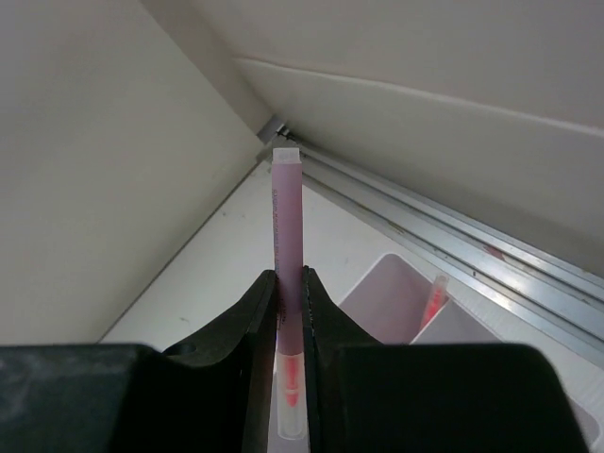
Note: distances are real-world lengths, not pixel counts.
pixel [248, 259] ↔ pixel [491, 332] distance - 0.35 m
pixel [8, 296] camera range - 0.51 m
distance from camera to pixel [220, 280] - 0.53 m
